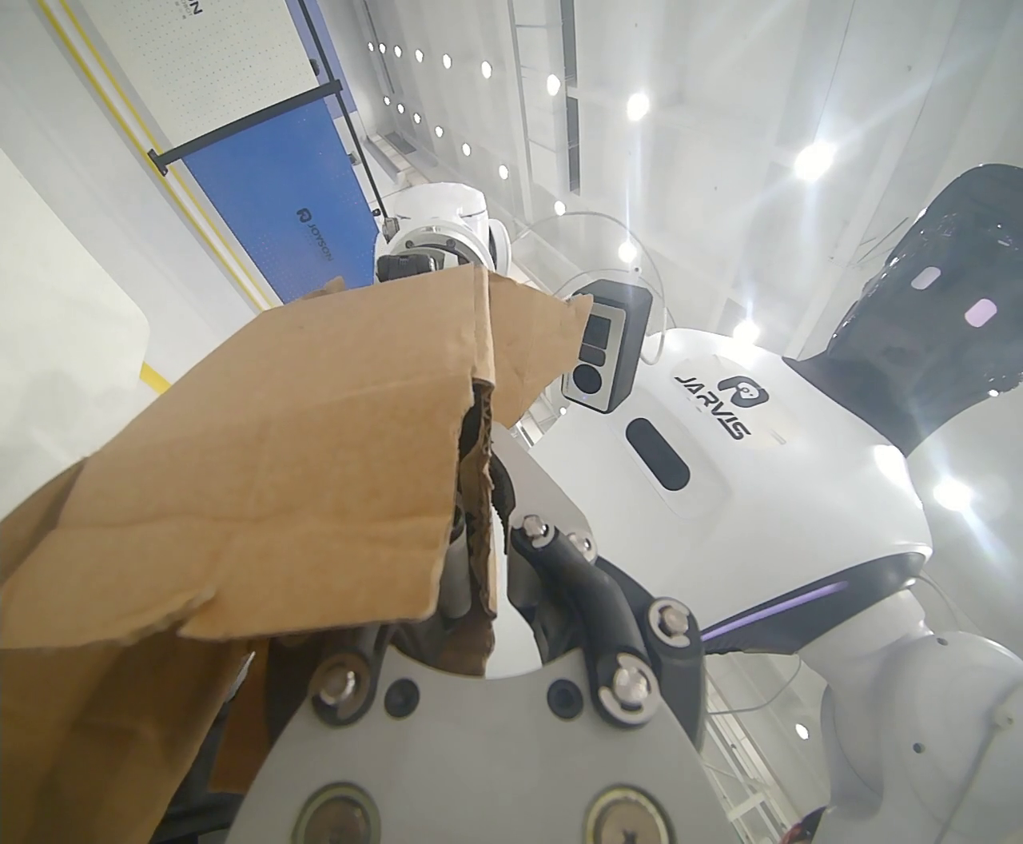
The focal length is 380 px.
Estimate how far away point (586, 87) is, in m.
4.180
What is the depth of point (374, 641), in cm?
6.4
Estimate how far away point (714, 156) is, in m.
3.598
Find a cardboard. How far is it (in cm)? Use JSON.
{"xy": [282, 491], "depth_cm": 7.0}
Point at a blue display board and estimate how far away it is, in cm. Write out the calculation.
Location: (282, 183)
Edges: (236, 236), (359, 185)
Size in the image = √((359 − 236)² + (236 − 185)²) = 133 px
Actual size ≈ 87.0 cm
Distance = focal length × actual size / size in the image = 380 × 87.0 / 133 = 248.6 cm
